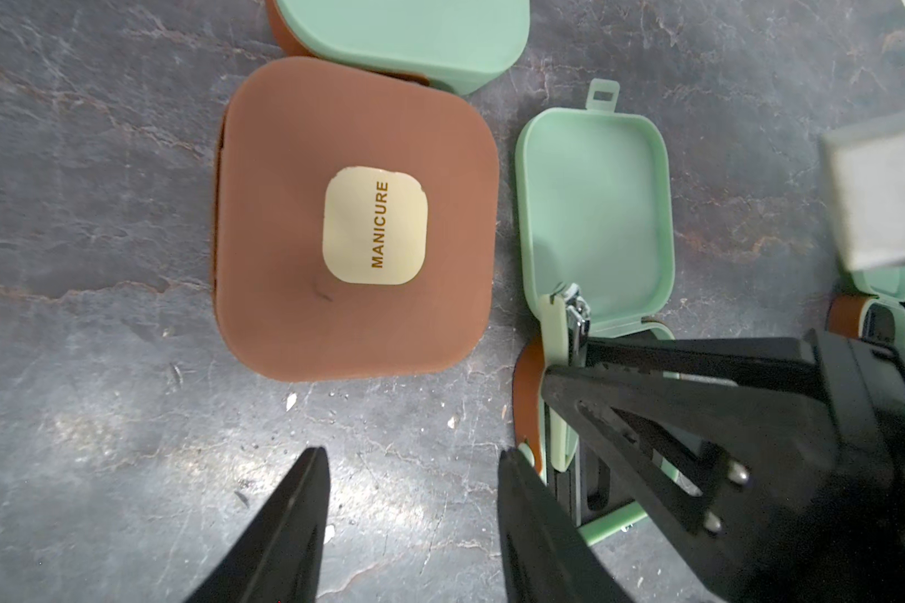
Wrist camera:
Operator: Find the depth of the label at (373, 201). Use metres. Leave out the unit.
Robot: 0.137
Operator: Let me know whether the label at (373, 201) exceeds 0.02 metres in width.
Robot: Yes.
